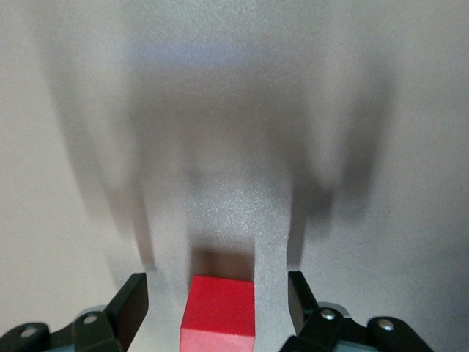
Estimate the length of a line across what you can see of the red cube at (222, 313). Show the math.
True span: about 3.5 cm
Edge pixels: (184, 313), (254, 313)
Apparent span = 254 - 184 = 70 px
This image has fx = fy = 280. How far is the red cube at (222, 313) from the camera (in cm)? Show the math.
Distance = focal length * true span / apparent span = 280 * 3.5 / 70 = 14.0 cm
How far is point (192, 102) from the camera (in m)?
0.124
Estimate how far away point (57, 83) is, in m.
0.122
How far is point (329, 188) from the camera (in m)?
0.138
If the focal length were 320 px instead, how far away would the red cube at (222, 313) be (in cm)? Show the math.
Distance = focal length * true span / apparent span = 320 * 3.5 / 70 = 16.0 cm
